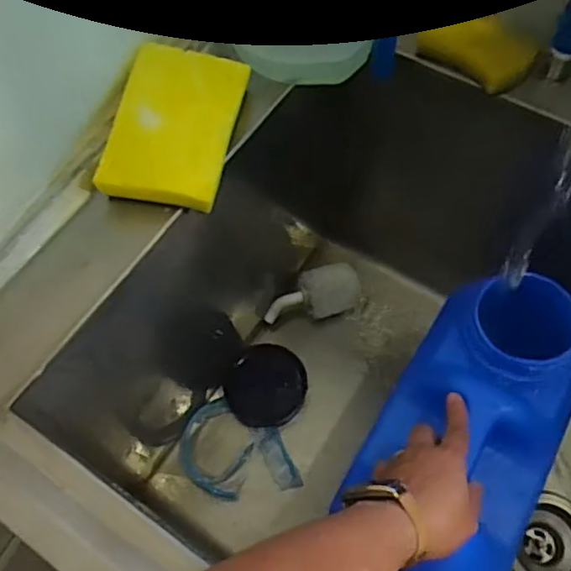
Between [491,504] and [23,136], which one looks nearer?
[23,136]

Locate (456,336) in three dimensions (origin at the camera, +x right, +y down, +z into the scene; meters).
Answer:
(0.167, 0.050, 0.594)

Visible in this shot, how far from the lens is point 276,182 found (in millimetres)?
869

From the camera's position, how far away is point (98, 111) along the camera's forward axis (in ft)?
1.688

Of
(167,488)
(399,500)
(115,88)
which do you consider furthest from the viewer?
(167,488)

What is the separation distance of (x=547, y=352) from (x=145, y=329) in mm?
483

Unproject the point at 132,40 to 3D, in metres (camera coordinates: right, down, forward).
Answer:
(-0.133, -0.213, 0.527)

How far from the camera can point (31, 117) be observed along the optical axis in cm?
46.6

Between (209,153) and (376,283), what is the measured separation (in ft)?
1.508

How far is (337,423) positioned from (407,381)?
21.3 centimetres

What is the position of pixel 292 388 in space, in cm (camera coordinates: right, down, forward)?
(0.9, 13.5, 79.8)

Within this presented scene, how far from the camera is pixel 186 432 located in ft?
2.573

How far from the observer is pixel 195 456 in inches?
30.75

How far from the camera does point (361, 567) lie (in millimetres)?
347

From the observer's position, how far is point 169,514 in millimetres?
758

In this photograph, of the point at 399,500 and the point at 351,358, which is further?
the point at 351,358

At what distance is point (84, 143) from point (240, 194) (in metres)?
0.368

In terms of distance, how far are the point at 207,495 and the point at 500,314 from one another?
1.412ft

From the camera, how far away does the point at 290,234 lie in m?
0.894

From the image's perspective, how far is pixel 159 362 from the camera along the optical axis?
81.0cm

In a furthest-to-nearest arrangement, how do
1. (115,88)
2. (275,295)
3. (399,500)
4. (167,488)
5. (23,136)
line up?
(275,295) > (167,488) > (115,88) > (23,136) > (399,500)

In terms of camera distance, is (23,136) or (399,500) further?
(23,136)

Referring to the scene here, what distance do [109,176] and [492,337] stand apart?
0.375 m
